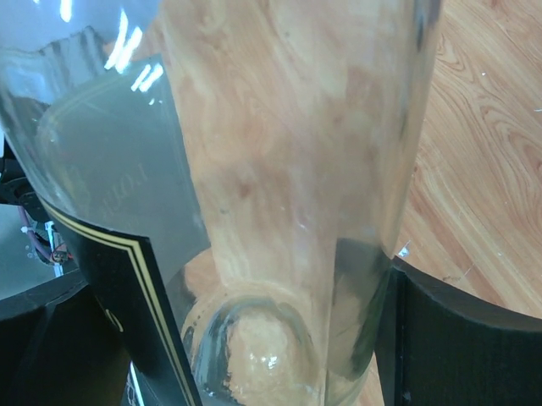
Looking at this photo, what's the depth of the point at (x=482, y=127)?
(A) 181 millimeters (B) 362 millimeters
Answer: (B)
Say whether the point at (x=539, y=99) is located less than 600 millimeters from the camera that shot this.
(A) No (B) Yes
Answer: (B)
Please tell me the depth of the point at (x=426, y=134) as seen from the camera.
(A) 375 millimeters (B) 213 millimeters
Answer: (A)
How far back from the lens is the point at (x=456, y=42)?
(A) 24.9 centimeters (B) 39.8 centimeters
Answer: (B)
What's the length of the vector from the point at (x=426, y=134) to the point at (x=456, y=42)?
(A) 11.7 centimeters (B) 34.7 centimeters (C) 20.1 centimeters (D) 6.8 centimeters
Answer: (A)
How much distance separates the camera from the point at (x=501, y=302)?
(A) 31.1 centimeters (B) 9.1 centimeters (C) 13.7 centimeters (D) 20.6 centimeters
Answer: (A)
